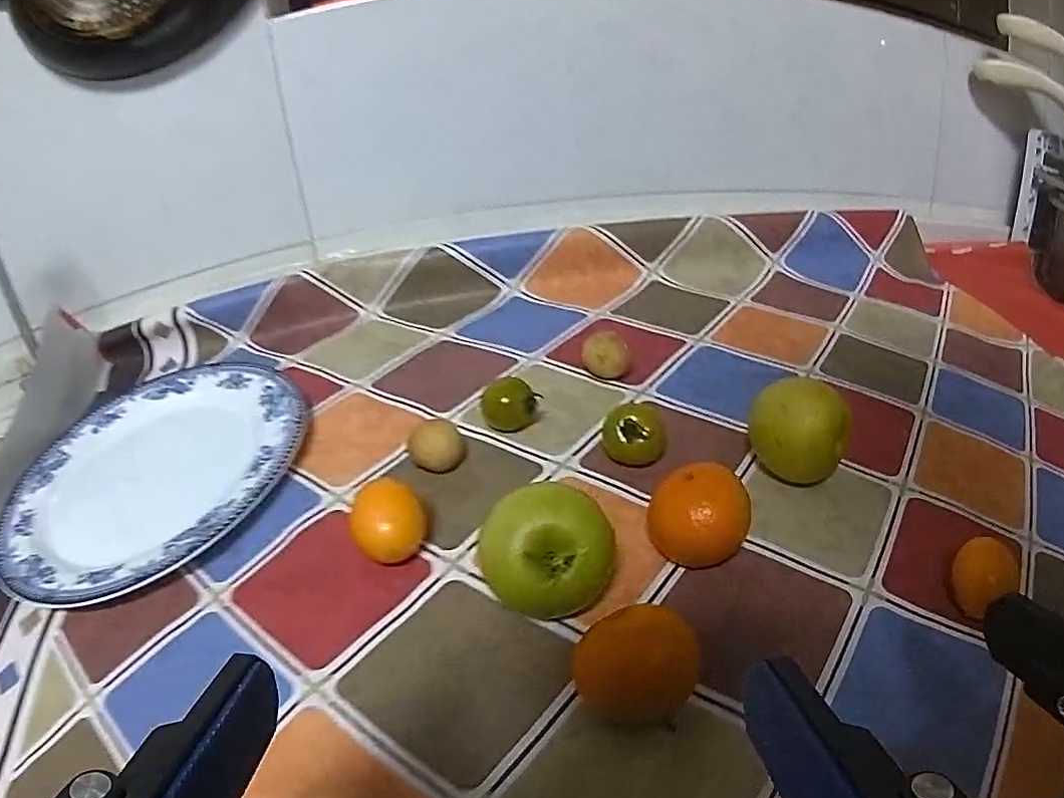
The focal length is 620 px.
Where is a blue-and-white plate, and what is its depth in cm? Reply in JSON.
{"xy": [163, 467], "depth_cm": 32.7}
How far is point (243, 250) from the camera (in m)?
0.431
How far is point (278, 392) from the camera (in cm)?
35.5
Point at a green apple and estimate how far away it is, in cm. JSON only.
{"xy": [547, 549], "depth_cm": 20.6}
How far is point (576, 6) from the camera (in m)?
0.344
